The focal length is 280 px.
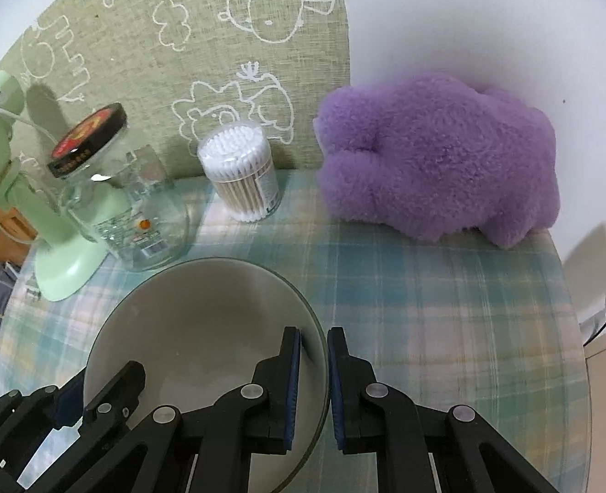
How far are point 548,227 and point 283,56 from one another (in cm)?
28.4

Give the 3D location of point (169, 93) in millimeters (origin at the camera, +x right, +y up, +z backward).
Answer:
(-133, 153, -228)

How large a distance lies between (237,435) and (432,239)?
204mm

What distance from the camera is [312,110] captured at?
24.2cm

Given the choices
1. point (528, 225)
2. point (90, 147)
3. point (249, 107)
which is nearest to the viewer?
point (90, 147)

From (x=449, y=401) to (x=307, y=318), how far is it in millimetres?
120

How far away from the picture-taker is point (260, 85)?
22.5cm

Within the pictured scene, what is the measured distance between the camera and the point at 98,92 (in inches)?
8.49

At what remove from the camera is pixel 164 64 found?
0.662ft

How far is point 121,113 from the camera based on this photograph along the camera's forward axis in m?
0.149

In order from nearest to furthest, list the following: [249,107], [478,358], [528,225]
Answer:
1. [478,358]
2. [528,225]
3. [249,107]

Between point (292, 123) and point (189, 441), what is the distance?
26.2cm

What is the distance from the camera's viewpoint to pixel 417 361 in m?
0.166

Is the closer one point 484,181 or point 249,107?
point 484,181

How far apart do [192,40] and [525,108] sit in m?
0.285

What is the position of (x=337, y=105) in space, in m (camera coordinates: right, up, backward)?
(0.026, 0.109, -0.199)

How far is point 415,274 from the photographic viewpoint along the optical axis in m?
0.203

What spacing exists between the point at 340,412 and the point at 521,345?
0.177 m

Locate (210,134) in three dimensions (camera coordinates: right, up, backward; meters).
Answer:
(-0.080, 0.097, -0.222)

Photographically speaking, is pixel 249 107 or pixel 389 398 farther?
pixel 249 107

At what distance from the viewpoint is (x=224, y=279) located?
147 mm

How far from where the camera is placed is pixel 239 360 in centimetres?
15.1

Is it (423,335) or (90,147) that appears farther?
(423,335)
